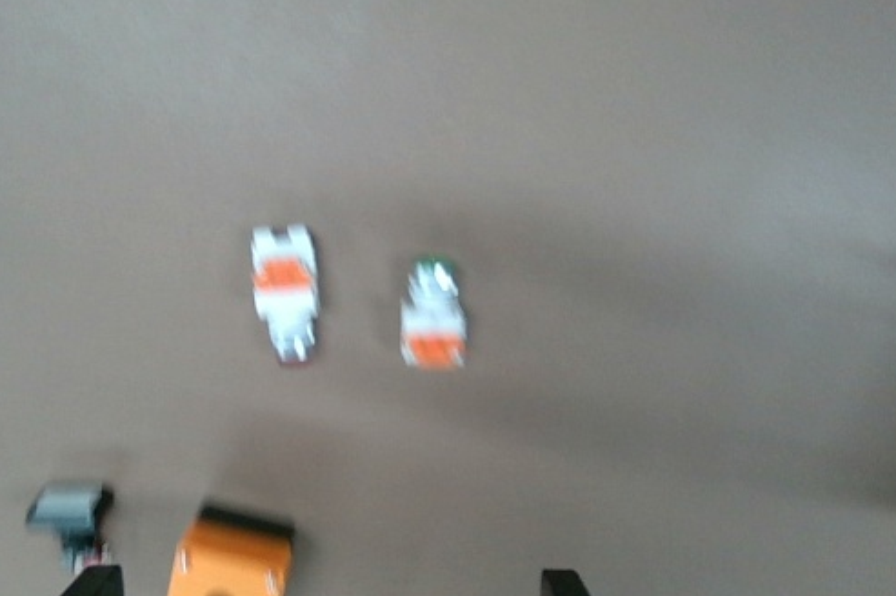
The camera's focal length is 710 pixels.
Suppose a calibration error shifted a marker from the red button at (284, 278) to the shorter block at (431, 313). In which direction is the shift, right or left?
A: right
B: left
A
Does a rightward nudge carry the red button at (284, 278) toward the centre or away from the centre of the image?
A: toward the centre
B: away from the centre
A
